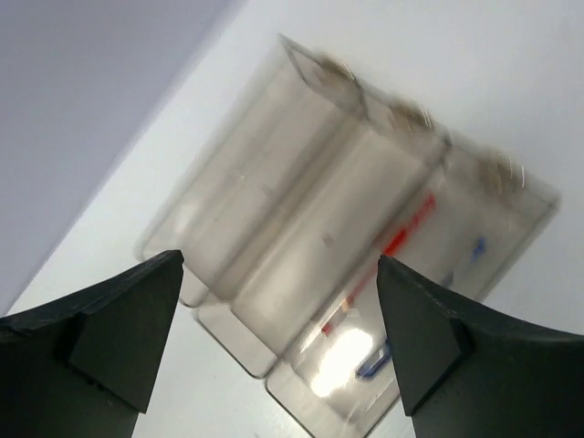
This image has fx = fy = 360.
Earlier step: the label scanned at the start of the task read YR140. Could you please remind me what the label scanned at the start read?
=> It read YR140.
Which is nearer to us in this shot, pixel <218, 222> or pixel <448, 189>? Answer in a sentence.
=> Pixel <448, 189> is nearer the lens.
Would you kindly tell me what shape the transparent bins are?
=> They are long and rectangular.
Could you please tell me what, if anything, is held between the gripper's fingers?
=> The gripper doesn't appear to be holding anything.
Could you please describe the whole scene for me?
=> Three clear, open containers sit side by side on a white surface, seen at an angle and slightly blurred. One of them holds a slim red item and a slim blue item, while the other two look empty. Two dark gripper fingers reach in from the lower corners of the view.
